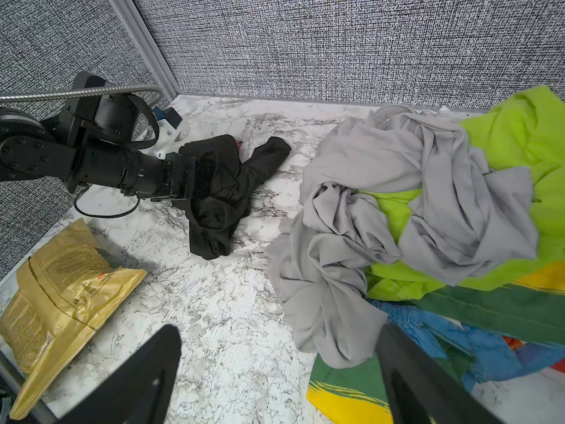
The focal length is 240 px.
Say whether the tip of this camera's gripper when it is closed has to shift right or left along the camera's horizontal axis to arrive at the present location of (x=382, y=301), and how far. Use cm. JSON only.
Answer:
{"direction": "right", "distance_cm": 12.6}

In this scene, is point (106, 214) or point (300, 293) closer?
point (300, 293)

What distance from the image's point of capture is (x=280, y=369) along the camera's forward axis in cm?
31.1

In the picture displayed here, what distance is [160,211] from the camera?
1.675 feet

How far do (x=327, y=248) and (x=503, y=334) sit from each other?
0.669ft

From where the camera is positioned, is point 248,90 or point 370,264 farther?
point 248,90

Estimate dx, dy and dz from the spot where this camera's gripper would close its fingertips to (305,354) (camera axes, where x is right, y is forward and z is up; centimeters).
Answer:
(3.1, 21.8, -12.5)

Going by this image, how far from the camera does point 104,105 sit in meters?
0.282

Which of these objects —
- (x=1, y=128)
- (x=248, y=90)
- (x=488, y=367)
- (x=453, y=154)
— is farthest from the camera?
(x=248, y=90)

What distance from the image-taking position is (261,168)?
47.6 centimetres

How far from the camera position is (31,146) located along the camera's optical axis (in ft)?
0.796

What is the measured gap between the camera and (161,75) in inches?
30.42

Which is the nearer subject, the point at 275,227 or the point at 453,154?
the point at 453,154

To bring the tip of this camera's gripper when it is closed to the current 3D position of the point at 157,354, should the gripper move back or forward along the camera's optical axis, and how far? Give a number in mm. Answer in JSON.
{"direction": "back", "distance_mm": 17}

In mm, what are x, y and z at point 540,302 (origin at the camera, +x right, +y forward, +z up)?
(280, 264, -92)

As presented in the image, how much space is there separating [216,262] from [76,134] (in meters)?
0.253

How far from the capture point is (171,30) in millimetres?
671

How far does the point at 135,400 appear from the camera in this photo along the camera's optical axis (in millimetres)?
69

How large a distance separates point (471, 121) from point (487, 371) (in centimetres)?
27.9

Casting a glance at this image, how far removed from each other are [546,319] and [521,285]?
3.4 cm

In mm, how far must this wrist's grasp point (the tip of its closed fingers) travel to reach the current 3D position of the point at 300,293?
230

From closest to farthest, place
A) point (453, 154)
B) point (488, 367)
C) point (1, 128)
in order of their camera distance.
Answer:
point (1, 128)
point (488, 367)
point (453, 154)

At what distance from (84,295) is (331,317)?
0.362 m

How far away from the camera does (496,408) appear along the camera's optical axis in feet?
0.829

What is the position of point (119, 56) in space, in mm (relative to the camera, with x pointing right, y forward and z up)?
(-471, 667, 422)

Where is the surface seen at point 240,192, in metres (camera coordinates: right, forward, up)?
(-0.080, 0.446, 0.035)

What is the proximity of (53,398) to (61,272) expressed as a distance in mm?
168
